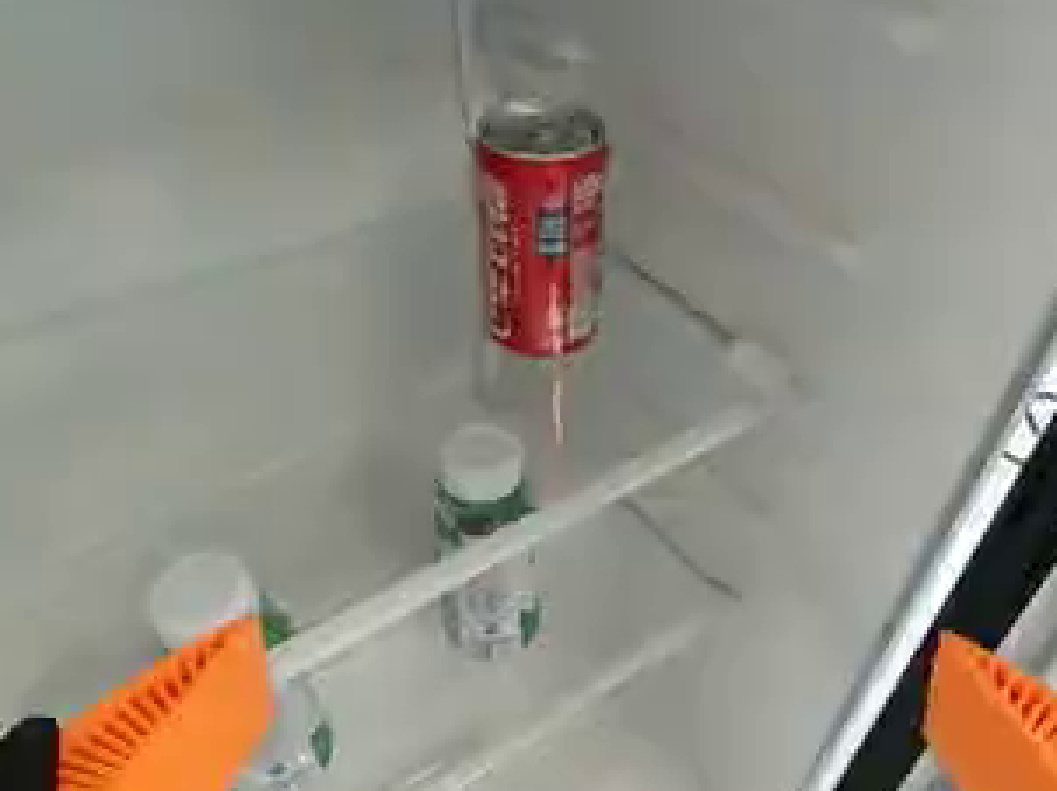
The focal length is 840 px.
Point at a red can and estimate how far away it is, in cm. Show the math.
Location: (540, 152)
Edge pixels: (542, 103), (542, 355)
Apparent size = 355 - 103 = 252 px
Real size ~ 10.9 cm
Distance from the camera = focal length * real size / apparent size = 840 * 10.9 / 252 = 36.3 cm
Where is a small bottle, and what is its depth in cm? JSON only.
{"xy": [204, 589], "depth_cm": 33.2}
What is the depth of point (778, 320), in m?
0.39
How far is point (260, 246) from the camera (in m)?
0.46
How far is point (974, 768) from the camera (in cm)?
16.4
